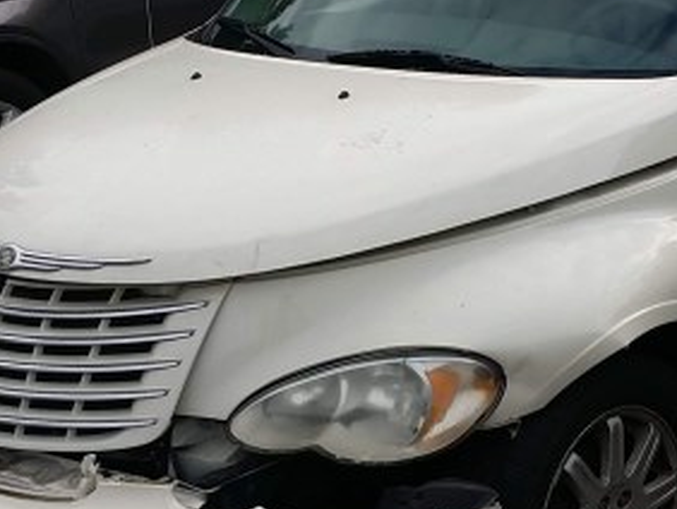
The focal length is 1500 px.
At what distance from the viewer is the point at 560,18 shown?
3638 millimetres

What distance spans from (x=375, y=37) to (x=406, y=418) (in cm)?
141

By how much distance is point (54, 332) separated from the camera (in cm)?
291

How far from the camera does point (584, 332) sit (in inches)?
113

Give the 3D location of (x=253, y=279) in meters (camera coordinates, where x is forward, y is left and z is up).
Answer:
(2.85, 0.16, -0.05)

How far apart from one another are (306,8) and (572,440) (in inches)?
67.3

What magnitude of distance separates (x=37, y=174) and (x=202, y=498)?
92 cm

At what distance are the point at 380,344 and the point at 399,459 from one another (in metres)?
0.22

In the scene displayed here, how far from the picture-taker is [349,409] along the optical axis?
272cm

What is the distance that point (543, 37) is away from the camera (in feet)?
11.8

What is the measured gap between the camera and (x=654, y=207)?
320 centimetres

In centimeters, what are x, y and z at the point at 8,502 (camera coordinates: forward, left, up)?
(284, 61, -46)

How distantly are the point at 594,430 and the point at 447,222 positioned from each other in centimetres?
51

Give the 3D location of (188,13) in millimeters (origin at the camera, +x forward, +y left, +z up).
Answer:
(6996, 683, 1106)

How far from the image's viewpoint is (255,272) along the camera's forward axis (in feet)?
9.30

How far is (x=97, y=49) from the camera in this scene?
6.74m

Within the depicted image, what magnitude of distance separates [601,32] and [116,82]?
1.26 meters

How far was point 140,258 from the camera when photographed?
287 centimetres
